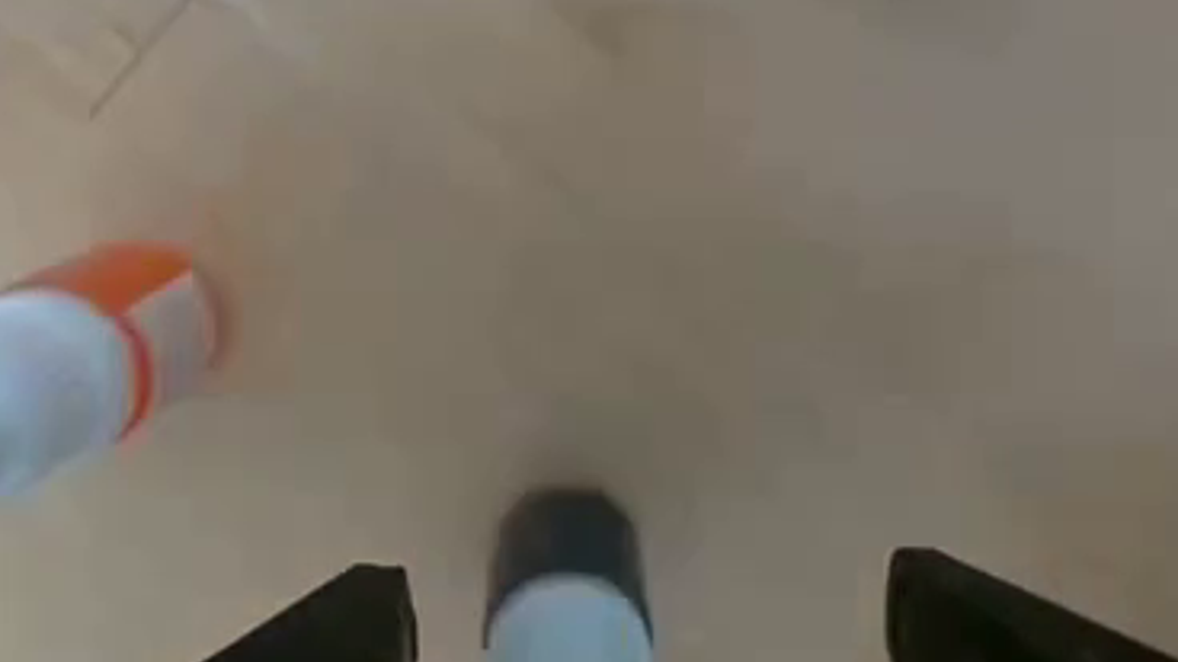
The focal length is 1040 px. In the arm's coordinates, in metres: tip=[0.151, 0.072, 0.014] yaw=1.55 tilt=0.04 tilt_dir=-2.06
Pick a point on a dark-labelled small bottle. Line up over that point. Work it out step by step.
Dark-labelled small bottle: at (568, 641)
Spot straight below the gripper: (652, 480)
Gap right in the image ~ -0.010 m
Gap up in the image ~ -0.007 m
Image right, in the arm's axes = (cos(yaw), sin(yaw)) = (cos(1.55), sin(1.55)) = (0.021, 1.000)
Image up, in the arm's axes = (-sin(yaw), cos(yaw)) = (-1.000, 0.021)
Move = gap right * image right + gap up * image up = -0.010 * (0.021, 1.000) + (-0.007) * (-1.000, 0.021) = (0.007, -0.010) m
Goal = tip + move = (0.151, 0.072) + (0.007, -0.010) = (0.158, 0.062) m
Length of the move = sqrt(0.007**2 + (-0.010)**2) = 0.012 m
Already lined up (within 0.02 m)? 0.012 < 0.02, so yes
